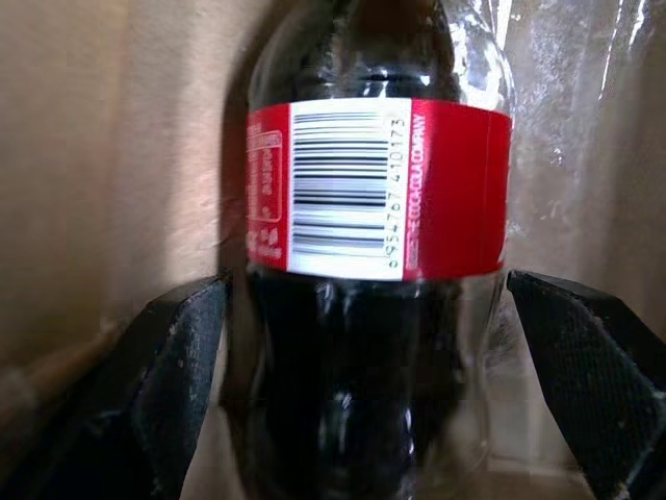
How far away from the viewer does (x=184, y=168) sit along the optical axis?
92mm

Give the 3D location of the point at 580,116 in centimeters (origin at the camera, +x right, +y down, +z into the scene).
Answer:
(7.8, -4.2, 12.6)

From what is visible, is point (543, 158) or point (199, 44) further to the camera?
point (543, 158)

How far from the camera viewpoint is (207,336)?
0.082 metres

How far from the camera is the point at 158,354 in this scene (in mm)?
64

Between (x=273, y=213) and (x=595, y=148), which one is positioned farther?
(x=595, y=148)

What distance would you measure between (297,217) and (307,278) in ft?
0.038

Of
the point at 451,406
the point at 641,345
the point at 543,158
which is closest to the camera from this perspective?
the point at 641,345

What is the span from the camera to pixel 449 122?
73 mm

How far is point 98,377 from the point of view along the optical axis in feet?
0.204

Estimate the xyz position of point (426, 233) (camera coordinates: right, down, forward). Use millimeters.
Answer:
(17, -3, 74)

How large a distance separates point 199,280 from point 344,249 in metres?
0.036

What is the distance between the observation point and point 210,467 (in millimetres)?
102

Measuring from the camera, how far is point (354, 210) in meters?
0.072

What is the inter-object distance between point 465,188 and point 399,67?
0.025 metres

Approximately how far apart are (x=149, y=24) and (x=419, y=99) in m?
0.057

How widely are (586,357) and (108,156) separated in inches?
3.83

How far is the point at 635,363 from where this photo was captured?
0.061m

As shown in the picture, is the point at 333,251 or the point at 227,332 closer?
the point at 333,251

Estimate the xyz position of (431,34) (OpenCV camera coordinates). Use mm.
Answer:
(19, -40, 75)

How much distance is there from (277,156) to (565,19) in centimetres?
10.9

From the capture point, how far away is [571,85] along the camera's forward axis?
125mm

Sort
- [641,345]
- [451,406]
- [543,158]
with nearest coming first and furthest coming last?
[641,345] → [451,406] → [543,158]
